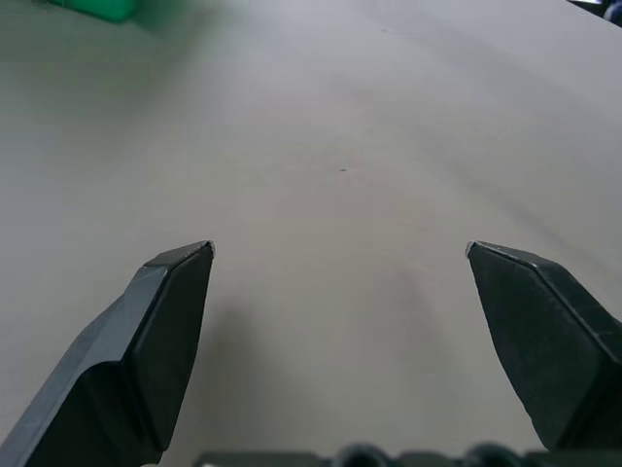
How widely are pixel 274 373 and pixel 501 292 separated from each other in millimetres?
59

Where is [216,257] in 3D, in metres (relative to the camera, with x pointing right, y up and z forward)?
(-0.029, -0.007, 0.118)

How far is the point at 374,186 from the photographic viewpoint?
0.538ft

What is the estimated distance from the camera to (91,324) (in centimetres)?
6.3

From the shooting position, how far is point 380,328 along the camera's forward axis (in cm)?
11.5

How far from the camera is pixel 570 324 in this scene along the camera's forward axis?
2.57 inches

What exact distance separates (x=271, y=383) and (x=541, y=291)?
66mm

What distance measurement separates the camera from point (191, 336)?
8.3cm

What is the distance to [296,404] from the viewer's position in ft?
0.312

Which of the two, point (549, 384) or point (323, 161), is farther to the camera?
point (323, 161)

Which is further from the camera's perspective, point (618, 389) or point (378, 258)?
point (378, 258)

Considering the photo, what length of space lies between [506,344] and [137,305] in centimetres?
7.7

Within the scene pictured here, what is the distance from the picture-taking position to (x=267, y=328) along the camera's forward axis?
0.109 m

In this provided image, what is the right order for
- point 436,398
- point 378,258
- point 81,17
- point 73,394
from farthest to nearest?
point 81,17 → point 378,258 → point 436,398 → point 73,394

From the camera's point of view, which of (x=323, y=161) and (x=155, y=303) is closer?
(x=155, y=303)

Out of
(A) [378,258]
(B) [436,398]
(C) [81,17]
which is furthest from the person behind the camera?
(C) [81,17]

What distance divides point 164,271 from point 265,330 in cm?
4.3

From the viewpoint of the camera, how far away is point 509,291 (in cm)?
8.4

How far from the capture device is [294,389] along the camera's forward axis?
98mm

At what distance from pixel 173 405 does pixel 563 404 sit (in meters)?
0.071

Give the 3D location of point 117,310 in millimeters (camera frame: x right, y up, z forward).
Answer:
(-33, -13, 65)

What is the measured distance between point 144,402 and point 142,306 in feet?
0.051

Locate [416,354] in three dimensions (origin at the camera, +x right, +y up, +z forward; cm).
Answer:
(3.0, -3.4, 10.8)
